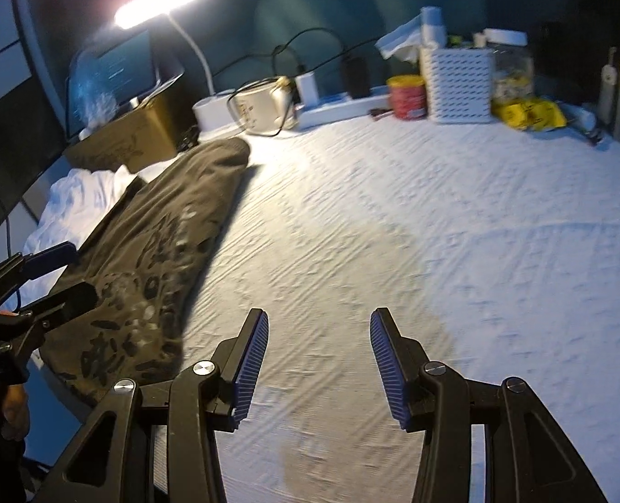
* **the point at (439, 60) range from camera:** 31.0 cm
* **the point at (456, 191)–the point at (364, 147) distance:** 15.1 cm
* **the point at (265, 400) ↔ the point at (224, 168) distance:** 27.2 cm
* **Distance (the point at (323, 19), the point at (158, 261)):** 45.2 cm
